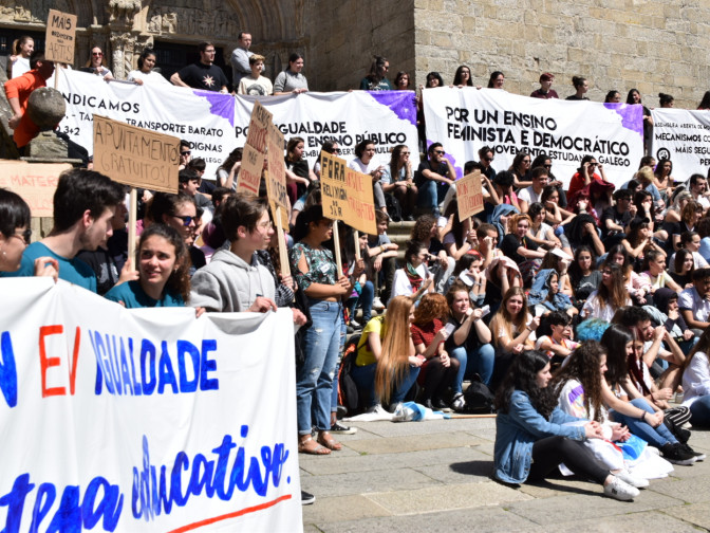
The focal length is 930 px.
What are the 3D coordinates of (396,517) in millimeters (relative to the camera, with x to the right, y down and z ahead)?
(218, 1313, 4845)

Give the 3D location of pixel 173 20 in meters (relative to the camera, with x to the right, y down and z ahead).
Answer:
(-3.55, -4.82, 18.13)

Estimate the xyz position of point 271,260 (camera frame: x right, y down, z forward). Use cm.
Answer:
(-53, -4, 588)

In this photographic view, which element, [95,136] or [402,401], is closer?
[95,136]

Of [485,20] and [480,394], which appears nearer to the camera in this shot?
[480,394]

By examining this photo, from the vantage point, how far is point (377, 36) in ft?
55.3

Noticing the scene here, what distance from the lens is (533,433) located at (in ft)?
18.5

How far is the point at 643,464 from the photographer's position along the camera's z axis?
5.93 m

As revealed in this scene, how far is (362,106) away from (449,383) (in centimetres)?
568

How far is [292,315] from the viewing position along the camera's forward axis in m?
4.47

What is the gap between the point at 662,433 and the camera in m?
6.55

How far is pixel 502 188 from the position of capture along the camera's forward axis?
38.3 ft

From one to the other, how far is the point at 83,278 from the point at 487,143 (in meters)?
10.1

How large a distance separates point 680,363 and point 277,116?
611cm

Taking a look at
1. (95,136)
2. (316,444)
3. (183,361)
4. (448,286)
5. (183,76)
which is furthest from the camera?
(183,76)

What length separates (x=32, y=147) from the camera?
805 cm

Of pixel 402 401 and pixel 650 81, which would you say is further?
pixel 650 81

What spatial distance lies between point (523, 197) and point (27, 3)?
10.2 meters

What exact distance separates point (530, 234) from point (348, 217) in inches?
185

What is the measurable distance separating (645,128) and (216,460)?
1307 centimetres

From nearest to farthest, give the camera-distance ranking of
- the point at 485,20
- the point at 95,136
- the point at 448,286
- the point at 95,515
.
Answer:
the point at 95,515 → the point at 95,136 → the point at 448,286 → the point at 485,20

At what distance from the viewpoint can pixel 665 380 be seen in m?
8.74

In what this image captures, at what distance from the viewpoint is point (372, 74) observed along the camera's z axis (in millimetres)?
13479
